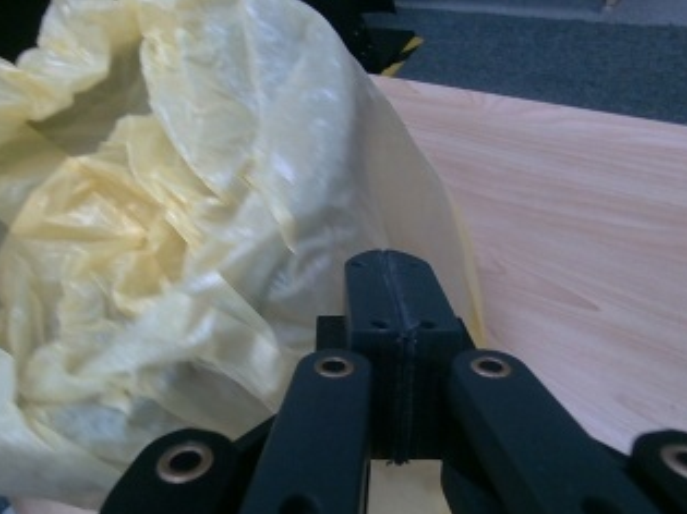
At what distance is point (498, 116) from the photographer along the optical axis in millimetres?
473

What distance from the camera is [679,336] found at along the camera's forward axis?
31.0 centimetres

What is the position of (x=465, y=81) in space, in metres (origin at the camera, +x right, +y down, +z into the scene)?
(0.372, -0.534, 1.444)

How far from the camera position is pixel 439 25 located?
5.431 feet

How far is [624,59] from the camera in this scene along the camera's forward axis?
1255 mm

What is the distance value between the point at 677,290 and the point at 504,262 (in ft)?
0.384

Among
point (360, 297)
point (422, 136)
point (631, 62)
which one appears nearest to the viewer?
point (360, 297)

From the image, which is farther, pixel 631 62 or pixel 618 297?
pixel 631 62

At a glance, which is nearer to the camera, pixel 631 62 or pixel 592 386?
pixel 592 386

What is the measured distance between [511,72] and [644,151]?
3.685 feet

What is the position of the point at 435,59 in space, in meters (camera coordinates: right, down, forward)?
(0.301, -0.649, 1.558)

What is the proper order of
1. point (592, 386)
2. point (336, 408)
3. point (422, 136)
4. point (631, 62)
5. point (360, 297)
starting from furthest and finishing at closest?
point (631, 62)
point (422, 136)
point (592, 386)
point (360, 297)
point (336, 408)

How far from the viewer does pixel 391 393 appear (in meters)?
0.082

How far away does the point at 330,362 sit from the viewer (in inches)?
2.93

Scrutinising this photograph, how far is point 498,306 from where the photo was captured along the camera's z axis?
1.202 ft

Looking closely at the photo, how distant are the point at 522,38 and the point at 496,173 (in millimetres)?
1251

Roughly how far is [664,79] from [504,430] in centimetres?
143.5

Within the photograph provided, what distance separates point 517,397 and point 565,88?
56.30 inches

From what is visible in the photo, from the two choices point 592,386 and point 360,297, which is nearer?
point 360,297

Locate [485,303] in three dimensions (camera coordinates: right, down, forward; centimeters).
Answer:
(11.1, 3.7, 37.1)

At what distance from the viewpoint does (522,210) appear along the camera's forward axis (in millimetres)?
405

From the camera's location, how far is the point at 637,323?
1.061 ft

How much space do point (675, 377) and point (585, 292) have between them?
77mm
